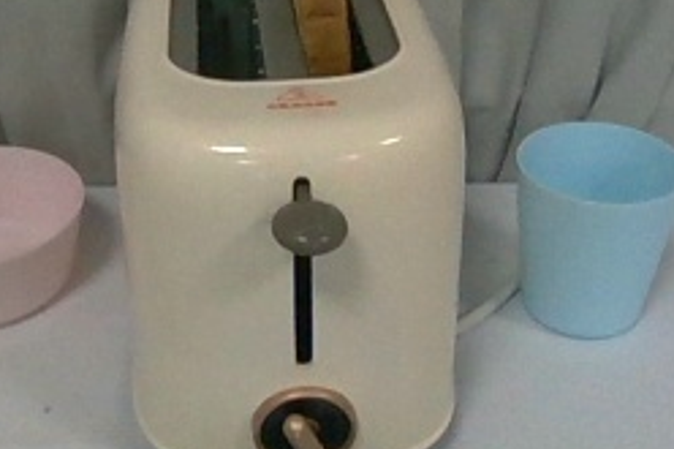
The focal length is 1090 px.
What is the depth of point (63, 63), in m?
0.555
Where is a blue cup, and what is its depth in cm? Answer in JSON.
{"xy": [585, 216], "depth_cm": 45.2}
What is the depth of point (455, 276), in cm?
39.3
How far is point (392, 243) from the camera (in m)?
0.366
